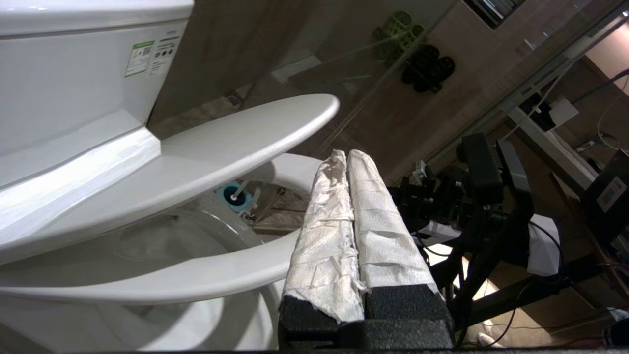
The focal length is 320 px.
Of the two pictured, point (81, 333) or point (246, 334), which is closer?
point (81, 333)

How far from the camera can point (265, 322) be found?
693 millimetres

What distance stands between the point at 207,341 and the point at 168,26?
61.4cm

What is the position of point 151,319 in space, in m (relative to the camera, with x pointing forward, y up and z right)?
(0.664, -0.292, -0.347)

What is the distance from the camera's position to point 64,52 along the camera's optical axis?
14.99 inches

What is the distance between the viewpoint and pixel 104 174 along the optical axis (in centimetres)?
58.9

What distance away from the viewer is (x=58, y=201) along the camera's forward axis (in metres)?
0.52

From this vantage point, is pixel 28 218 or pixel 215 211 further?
pixel 215 211

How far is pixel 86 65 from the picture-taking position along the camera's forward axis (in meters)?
0.42

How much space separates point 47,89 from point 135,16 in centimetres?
15.0

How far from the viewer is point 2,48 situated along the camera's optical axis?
31.6 centimetres

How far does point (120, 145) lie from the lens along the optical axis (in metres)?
0.64

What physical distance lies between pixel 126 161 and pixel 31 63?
29.3cm

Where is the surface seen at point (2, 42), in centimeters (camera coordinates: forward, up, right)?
(31.3, 13.7, -30.9)

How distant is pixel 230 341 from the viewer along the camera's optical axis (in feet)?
2.21

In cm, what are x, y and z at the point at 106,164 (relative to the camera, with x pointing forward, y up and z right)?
(60.6, 3.1, -40.2)

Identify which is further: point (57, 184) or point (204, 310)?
point (204, 310)

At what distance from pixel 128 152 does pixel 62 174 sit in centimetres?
12.7

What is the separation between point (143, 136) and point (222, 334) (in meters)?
0.46

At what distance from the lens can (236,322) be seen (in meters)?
0.71
